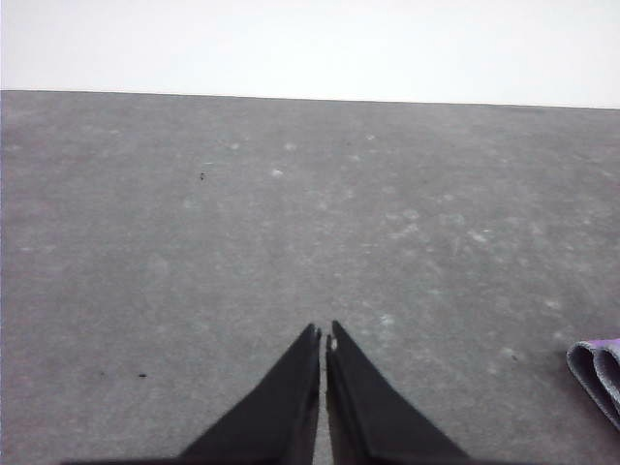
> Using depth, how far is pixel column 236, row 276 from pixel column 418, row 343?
It's about 5.4 inches.
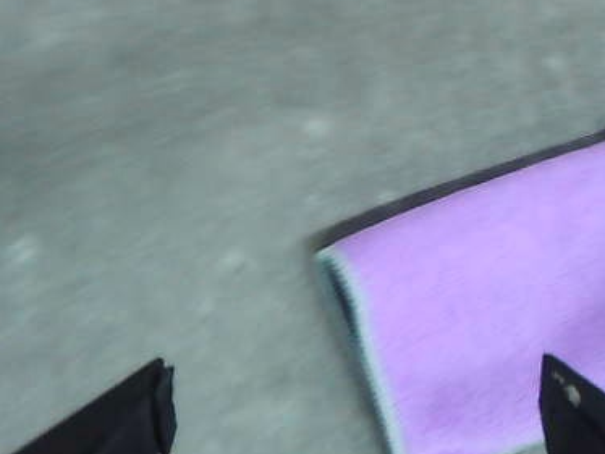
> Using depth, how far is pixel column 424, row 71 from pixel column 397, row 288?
It's about 4.1 inches.
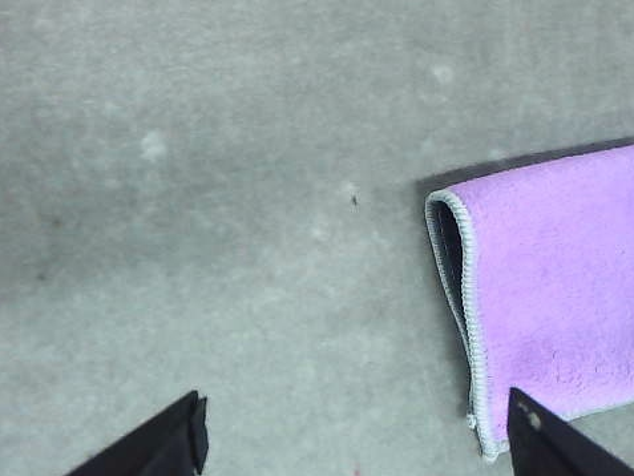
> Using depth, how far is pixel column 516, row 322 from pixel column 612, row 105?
It's about 4.9 inches.
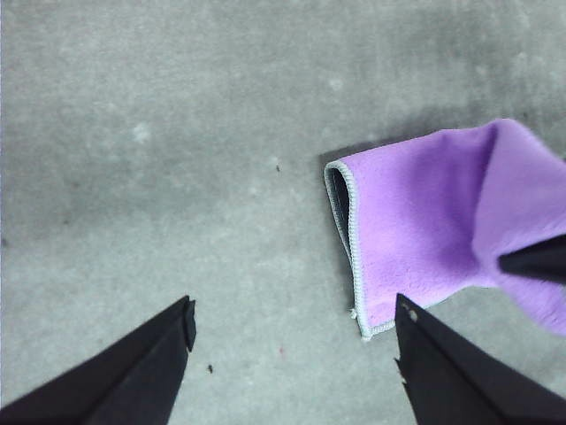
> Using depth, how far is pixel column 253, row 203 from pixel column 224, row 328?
It's about 3.0 inches.
